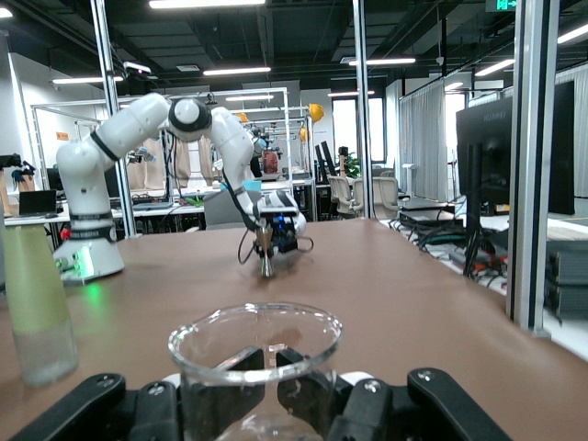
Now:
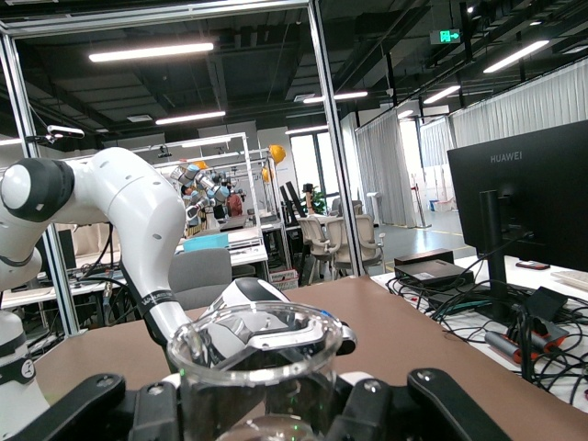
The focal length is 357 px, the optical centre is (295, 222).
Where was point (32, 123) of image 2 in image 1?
[111, 58]
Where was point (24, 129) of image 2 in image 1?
[105, 63]
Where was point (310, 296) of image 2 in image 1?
[326, 229]
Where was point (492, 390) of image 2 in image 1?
[437, 278]
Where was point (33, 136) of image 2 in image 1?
[112, 71]
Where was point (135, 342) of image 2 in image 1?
[181, 242]
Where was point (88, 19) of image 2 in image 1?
out of view
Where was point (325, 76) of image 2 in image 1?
[360, 37]
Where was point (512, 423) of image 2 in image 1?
[439, 291]
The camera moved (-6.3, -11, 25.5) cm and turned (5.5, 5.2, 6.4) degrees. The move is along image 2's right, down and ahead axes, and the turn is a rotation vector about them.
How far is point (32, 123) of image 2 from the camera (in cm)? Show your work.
Same point in image 1: (111, 58)
Lens distortion: small
With the camera's turn undone = (111, 58) rotated by (-5.5, -5.2, -6.4) degrees = (60, 114)
Disparity in x = 60 − 32 = 28 px
Pixels from centre = 60 − 295 = -235 px
Depth = (focal length × move right − pixels from centre × move ahead) ÷ disparity = (357 × (-6.3) − (-235) × 25.5) ÷ 28 = (-2249.1 − (-5992.5)) ÷ 28 = 3743.4 ÷ 28 = 133.7 cm
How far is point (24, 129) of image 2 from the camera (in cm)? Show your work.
Same point in image 1: (105, 63)
Lens distortion: small
With the camera's turn undone = (105, 63) rotated by (-5.5, -5.2, -6.4) degrees = (54, 119)
Disparity in x = 54 − 24 = 30 px
Pixels from centre = 54 − 295 = -241 px
Depth = (focal length × move right − pixels from centre × move ahead) ÷ disparity = (357 × (-6.3) − (-241) × 25.5) ÷ 30 = (-2249.1 − (-6145.5)) ÷ 30 = 3896.4 ÷ 30 = 129.9 cm
